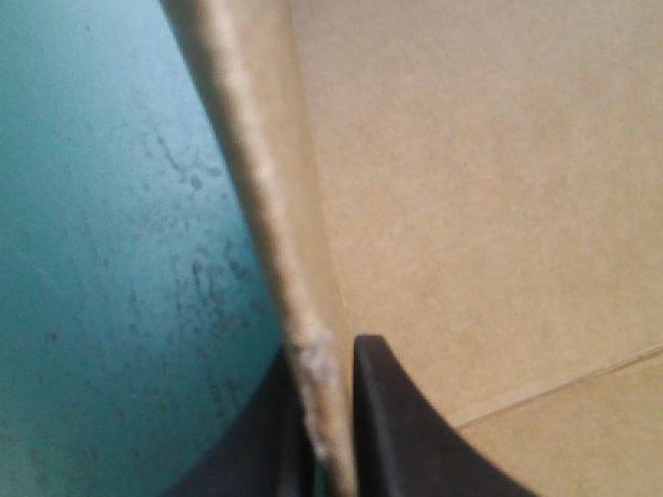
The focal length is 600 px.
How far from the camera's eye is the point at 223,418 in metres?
0.289

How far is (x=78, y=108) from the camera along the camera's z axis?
307 millimetres

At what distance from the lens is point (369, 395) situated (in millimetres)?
93

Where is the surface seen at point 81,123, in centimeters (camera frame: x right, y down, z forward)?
(-12.8, -6.4, 30.6)

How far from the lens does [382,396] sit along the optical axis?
9.2 cm

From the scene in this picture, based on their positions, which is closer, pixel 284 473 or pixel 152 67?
pixel 284 473

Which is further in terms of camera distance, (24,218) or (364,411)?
(24,218)

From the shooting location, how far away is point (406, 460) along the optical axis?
0.075 meters

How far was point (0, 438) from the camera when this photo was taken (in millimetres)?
276

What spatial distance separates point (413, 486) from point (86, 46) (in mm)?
309

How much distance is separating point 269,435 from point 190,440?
0.222 m

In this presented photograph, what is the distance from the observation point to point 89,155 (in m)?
0.304

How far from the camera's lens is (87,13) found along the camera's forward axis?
0.316m

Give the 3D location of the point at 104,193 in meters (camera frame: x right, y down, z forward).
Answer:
(-0.114, -0.028, 0.302)

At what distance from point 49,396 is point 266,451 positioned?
0.240 metres

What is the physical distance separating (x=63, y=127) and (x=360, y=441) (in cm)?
26.6

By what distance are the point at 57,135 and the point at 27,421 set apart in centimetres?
13.8

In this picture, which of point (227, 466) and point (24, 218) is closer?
point (227, 466)

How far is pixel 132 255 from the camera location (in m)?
0.297

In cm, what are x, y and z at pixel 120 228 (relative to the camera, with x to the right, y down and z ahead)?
(-10.5, -1.0, 30.0)

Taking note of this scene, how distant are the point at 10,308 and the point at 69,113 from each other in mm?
101
